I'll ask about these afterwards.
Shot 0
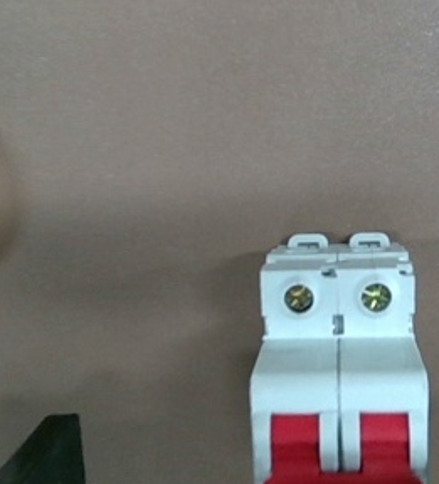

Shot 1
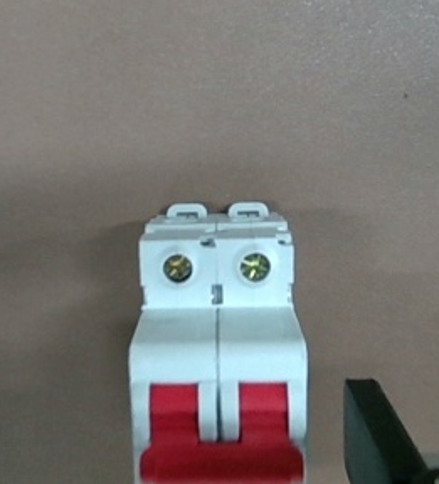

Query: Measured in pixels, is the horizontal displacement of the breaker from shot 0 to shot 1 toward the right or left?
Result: left
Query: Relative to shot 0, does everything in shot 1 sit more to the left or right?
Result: left
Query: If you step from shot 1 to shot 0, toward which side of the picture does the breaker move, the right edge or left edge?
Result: right edge
